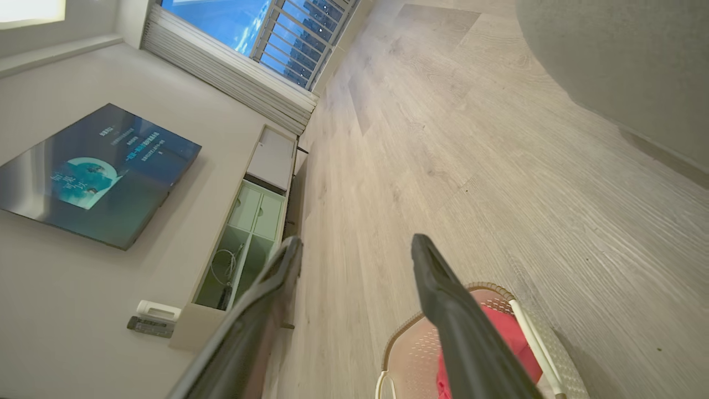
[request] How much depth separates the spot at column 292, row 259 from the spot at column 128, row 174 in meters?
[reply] 1.67 metres.
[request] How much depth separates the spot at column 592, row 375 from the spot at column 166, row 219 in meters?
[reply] 1.39 metres.
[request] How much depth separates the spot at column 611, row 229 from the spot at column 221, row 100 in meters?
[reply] 2.94 metres.
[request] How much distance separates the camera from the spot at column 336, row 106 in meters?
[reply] 2.68 metres.
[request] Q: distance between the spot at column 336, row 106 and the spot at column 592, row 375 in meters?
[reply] 2.62 metres.
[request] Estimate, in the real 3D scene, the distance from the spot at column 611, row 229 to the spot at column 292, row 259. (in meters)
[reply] 0.55 metres.
